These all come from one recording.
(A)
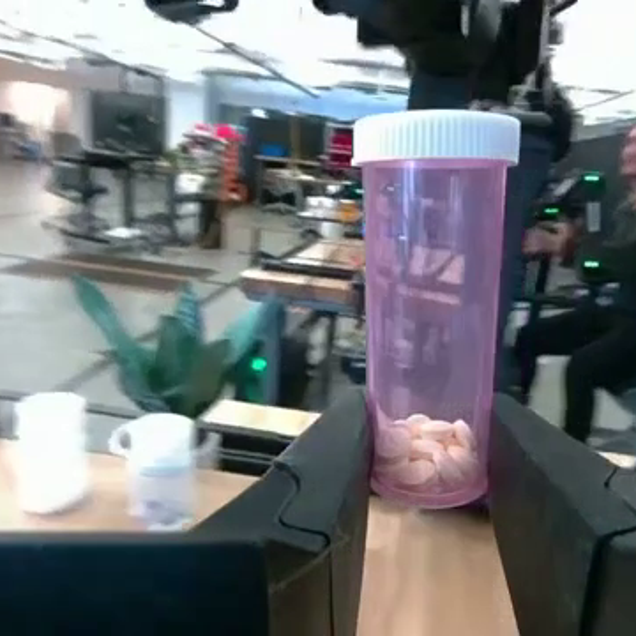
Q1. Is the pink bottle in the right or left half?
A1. Right.

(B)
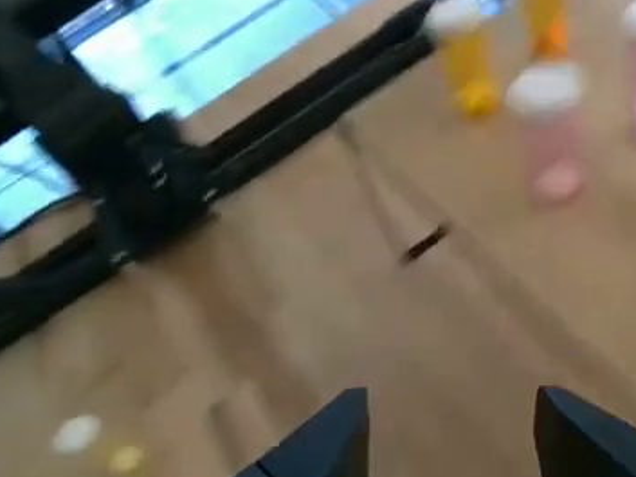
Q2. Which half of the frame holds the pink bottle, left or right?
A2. Right.

